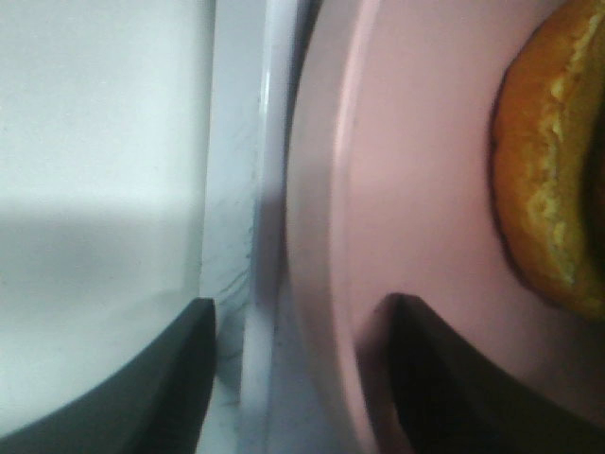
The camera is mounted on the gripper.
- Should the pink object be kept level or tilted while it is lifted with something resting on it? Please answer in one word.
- Level
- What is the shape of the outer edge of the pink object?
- The outer edge of the pink object is curved, like part of a circle.
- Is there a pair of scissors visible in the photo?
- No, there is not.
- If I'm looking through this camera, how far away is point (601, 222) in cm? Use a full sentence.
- The estimated depth of point (601, 222) from the camera is 13.7 cm.
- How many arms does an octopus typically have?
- Eight arms
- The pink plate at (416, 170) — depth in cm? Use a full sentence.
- Measured from the camera, the pink plate at (416, 170) is 11.9 cm away.
